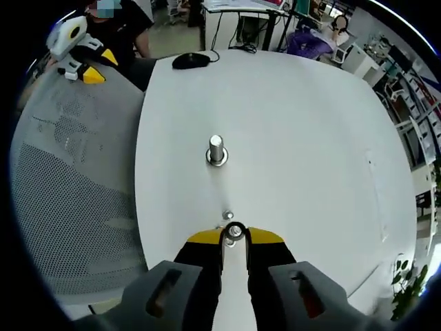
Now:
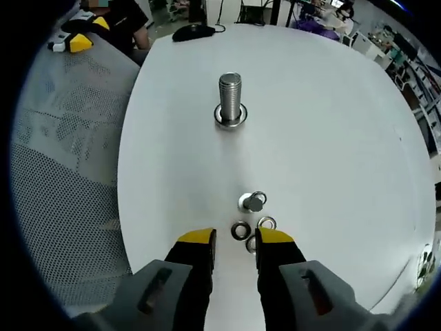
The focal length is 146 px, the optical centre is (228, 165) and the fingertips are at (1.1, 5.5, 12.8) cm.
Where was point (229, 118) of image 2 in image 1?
[215, 160]
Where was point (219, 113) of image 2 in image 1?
[209, 155]
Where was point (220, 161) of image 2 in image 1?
[210, 188]
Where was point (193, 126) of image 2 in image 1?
[190, 161]
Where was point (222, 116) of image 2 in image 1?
[211, 157]
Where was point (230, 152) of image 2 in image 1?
[216, 184]
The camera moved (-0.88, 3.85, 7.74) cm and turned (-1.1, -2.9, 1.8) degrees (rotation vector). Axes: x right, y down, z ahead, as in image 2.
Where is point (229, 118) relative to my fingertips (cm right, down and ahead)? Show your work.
Same point in image 1: (215, 160)
Lens distortion: small
With the camera's turn undone = (215, 160) rotated by (1.1, 2.9, -1.8) degrees = (222, 158)
Parallax in y = 158 − 118 = 40 px
Pixels from centre = 158 − 165 = -7 px
Depth = (focal length × move down − pixels from centre × move ahead) / parallax = (146 × 3.85 − (-7) × 7.74) / 40 = (562.1 − (-54.18)) / 40 = 616.28 / 40 = 15.4 cm
Right of the camera = (x − centre x) × depth / focal length = (229 − 228) × 15.4 / 146 = 0.1 cm
Down from the camera = (y − centre y) × depth / focal length = (118 − 165) × 15.4 / 146 = -5.0 cm
Offset = (right, down, depth) − fingertips = (0.1, -5.0, 15.4) − (1.1, 5.5, 12.8) = (-1.0, -10.5, 2.6) cm
Between the fingers? no
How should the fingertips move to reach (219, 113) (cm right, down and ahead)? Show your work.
Same point in image 1: (209, 155)
Lens distortion: small
With the camera's turn undone = (209, 155) rotated by (1.1, 2.9, -1.8) degrees = (216, 153)
Parallax in y = 153 − 113 = 40 px
Pixels from centre = 153 − 165 = -12 px
Depth = (focal length × move down − pixels from centre × move ahead) / parallax = (146 × 3.85 − (-12) × 7.74) / 40 = (562.1 − (-92.88)) / 40 = 654.98 / 40 = 16.4 cm
Right of the camera ≈ -1.1 cm
Down from the camera ≈ -6.1 cm
Offset = (right, down, depth) − fingertips = (-1.1, -6.1, 16.4) − (1.1, 5.5, 12.8) = (-2.2, -11.6, 3.6) cm
Between the fingers? no
